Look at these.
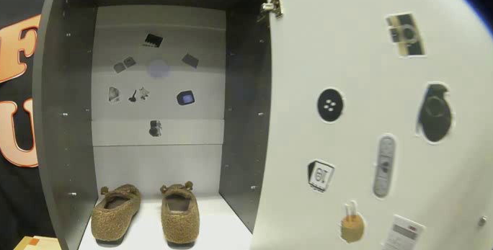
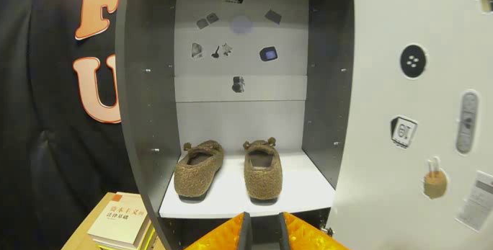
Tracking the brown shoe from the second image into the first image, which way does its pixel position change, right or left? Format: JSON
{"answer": "left"}
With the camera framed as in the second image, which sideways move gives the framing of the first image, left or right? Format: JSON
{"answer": "right"}
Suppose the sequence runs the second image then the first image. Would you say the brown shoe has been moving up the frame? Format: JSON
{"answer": "no"}
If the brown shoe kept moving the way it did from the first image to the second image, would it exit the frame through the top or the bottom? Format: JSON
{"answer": "the top"}
